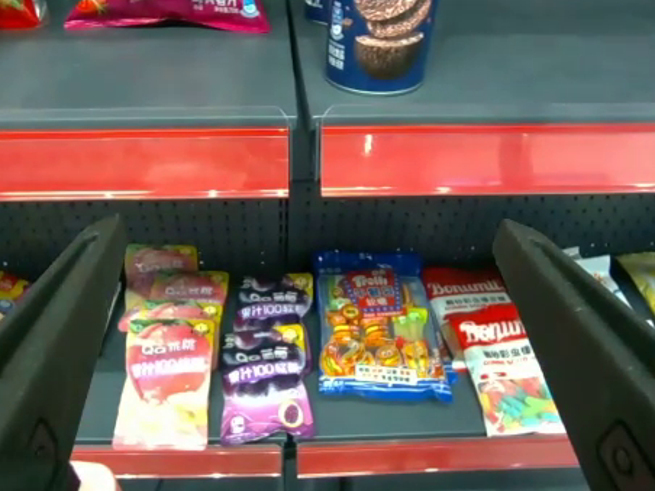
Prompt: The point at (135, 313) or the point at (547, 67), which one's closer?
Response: point at (547, 67)

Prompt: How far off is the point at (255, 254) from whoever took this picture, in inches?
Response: 28.7

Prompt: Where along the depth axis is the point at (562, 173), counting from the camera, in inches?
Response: 11.5

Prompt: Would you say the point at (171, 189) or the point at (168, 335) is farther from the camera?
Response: point at (168, 335)

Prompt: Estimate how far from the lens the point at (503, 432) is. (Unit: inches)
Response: 22.9

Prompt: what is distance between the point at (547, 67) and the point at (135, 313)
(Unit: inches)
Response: 21.5

